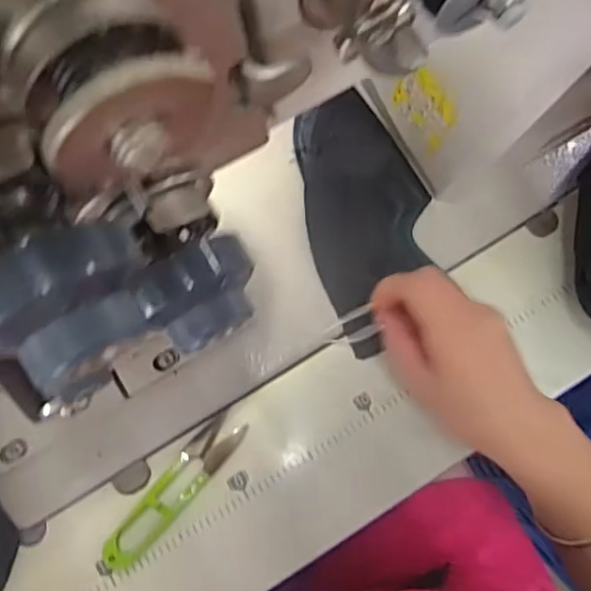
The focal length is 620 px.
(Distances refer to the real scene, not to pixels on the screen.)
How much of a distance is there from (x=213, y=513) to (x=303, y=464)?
0.068 m

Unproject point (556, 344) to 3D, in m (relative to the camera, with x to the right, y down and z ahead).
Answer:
(0.184, 0.035, 0.440)

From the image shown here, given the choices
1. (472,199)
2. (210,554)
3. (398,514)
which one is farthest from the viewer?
(398,514)

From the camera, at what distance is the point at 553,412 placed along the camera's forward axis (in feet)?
1.203

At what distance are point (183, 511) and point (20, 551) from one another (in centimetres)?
10.7

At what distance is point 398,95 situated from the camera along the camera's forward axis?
1.400 feet

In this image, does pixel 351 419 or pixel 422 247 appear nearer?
pixel 351 419

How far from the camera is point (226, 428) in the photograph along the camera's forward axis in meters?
0.424

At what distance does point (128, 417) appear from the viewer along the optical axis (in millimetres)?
419

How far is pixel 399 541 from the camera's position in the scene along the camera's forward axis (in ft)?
1.749

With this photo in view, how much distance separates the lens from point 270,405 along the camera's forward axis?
0.430 metres

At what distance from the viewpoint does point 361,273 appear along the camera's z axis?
1.449ft

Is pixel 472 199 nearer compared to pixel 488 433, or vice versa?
pixel 488 433

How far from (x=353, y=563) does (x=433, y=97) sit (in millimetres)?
386

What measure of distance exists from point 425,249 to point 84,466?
28.9 centimetres

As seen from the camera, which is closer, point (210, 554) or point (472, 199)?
point (210, 554)

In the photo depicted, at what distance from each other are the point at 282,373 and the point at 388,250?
4.53 inches

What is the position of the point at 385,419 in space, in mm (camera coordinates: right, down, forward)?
(62, 85, 426)

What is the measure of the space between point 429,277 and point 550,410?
10.6 cm

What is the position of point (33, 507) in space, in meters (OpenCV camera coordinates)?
(-0.171, 0.139, 0.407)

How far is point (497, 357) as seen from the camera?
351mm

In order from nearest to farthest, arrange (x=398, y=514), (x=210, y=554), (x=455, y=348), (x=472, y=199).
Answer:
(x=455, y=348)
(x=210, y=554)
(x=472, y=199)
(x=398, y=514)

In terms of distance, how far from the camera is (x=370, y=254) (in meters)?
0.444
